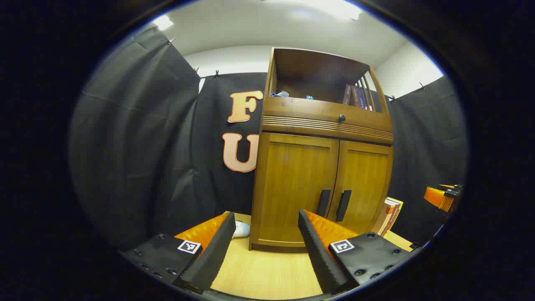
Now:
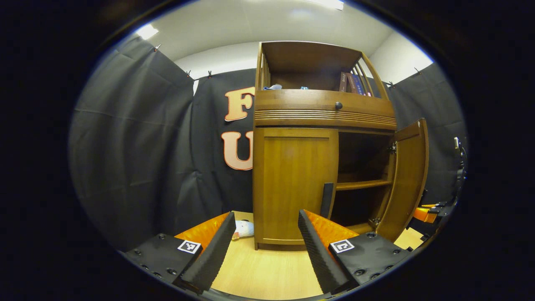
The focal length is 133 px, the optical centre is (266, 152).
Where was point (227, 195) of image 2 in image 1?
[222, 195]
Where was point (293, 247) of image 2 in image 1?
[286, 249]
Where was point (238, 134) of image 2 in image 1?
[239, 136]
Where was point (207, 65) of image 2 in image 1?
[215, 64]
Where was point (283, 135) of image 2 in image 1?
[287, 141]
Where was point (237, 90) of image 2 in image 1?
[243, 92]
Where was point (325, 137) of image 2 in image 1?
[327, 146]
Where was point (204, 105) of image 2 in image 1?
[208, 104]
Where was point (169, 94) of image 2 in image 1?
[175, 90]
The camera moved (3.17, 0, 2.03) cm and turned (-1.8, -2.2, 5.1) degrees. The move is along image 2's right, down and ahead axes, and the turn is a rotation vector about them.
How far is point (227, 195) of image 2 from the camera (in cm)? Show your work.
Match in image 1: (222, 195)
Lens distortion: too large to triangulate
Depth ≈ 101.2 cm
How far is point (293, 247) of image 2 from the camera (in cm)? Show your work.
Match in image 1: (286, 249)
Lens distortion: too large to triangulate
Depth ≈ 46.5 cm
